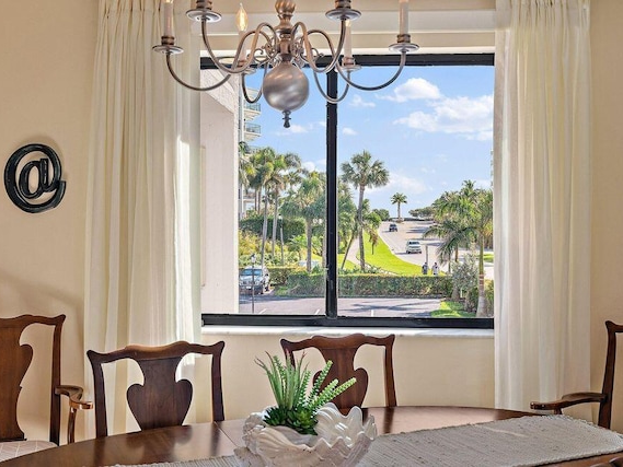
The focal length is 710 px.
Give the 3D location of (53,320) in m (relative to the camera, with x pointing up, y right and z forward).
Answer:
(-0.40, -1.17, 3.19)

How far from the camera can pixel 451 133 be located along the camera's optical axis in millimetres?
3861

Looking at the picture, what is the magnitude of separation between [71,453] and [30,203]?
1.89m

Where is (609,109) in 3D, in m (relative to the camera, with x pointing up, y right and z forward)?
(0.60, 1.45, 3.46)

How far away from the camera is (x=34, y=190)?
11.7 feet

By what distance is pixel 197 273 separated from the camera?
353 cm

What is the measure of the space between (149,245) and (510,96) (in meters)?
1.88

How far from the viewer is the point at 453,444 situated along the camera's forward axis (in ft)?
6.92

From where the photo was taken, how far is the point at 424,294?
3.89 metres

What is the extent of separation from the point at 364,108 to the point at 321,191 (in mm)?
514

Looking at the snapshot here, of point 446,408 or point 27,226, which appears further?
point 27,226

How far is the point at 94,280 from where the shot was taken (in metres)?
3.41

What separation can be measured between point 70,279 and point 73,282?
2 cm

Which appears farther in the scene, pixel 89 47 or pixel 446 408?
pixel 89 47

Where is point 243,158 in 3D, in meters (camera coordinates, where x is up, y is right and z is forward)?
(0.42, -0.38, 3.93)

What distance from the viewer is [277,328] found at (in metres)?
3.77

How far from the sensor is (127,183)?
3446 millimetres

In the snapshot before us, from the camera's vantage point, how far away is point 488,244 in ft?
12.6

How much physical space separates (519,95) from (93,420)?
258 cm

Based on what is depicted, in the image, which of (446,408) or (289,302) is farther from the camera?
(289,302)

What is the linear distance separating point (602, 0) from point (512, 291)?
1.48 metres
